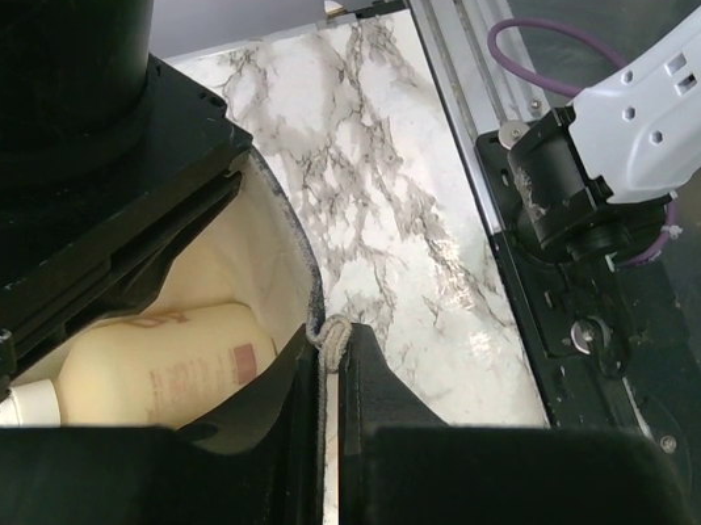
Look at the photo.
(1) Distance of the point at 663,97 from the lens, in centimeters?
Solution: Approximately 24 centimeters
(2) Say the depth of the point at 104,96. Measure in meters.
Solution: Approximately 0.10 meters
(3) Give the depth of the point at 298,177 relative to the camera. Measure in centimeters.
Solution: Approximately 46 centimeters
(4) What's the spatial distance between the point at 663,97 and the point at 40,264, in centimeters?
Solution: Approximately 26 centimeters
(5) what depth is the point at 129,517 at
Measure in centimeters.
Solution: Approximately 3 centimeters
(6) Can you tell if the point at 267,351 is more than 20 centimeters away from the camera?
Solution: Yes
